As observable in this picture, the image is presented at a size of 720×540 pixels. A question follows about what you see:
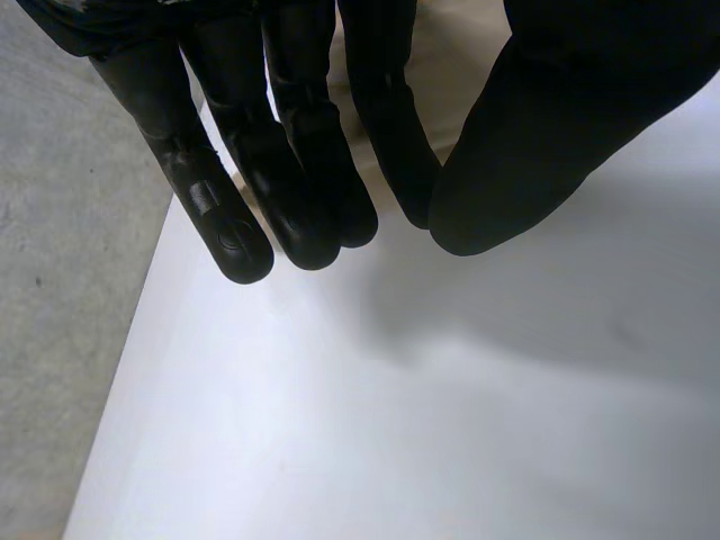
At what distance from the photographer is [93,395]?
0.50m

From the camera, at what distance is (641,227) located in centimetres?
12.7

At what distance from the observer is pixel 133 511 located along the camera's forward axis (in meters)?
0.34

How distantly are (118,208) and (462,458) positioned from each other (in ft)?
1.62

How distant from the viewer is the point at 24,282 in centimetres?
45.3

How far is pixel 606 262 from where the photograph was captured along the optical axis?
12.9cm

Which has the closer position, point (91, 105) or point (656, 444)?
point (656, 444)

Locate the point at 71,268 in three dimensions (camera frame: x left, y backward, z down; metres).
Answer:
(0.316, -0.477, -0.006)

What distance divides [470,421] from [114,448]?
41.6cm

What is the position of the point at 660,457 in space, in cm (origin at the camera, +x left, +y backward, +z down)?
(-7.3, -10.6, 4.5)

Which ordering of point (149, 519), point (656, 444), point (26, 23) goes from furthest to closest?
point (26, 23), point (149, 519), point (656, 444)

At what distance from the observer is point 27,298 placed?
17.92 inches

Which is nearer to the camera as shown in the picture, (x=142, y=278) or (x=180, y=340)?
(x=180, y=340)

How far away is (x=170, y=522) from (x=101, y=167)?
383 millimetres

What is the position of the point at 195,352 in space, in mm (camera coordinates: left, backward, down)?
(129, -342, 61)

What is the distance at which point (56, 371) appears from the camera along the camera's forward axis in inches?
18.75

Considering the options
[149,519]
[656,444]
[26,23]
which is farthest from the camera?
[26,23]

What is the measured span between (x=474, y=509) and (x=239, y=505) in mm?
144

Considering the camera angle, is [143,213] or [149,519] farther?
[143,213]

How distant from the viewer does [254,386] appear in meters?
0.26

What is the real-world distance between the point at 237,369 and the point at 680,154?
24.7cm

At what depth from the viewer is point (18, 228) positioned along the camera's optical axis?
44.6 centimetres

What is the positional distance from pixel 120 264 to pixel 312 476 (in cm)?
41.9
